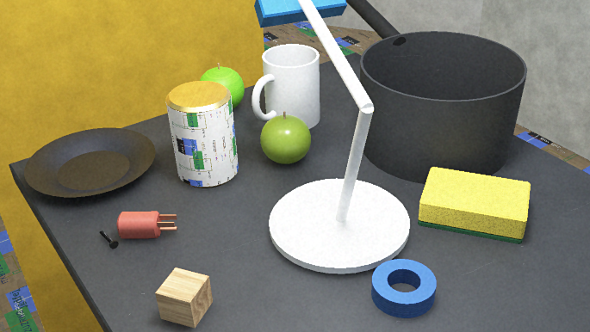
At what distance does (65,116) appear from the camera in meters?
1.197

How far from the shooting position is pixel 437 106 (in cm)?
70.2

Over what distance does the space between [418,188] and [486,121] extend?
0.365 feet

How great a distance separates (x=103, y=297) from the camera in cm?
62.8

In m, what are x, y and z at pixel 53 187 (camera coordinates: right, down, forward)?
(-0.285, 0.025, 0.769)

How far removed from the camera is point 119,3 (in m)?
1.159

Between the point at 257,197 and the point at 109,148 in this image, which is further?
the point at 109,148

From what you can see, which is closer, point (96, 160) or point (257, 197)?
point (257, 197)

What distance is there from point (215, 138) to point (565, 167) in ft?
1.412

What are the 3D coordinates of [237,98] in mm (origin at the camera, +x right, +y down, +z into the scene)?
(-81, -95, 908)

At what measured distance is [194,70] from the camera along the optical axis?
130.8cm

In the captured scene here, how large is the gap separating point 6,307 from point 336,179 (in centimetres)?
130.8

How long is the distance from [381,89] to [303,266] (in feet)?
0.746

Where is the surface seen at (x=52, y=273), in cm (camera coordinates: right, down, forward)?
(-49.9, 22.1, 133.1)

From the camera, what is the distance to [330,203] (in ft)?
2.333

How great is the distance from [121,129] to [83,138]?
50mm

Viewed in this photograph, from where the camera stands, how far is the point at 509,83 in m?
0.814

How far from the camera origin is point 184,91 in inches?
29.37

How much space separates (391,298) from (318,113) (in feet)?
1.197

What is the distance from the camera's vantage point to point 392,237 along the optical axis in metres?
0.658
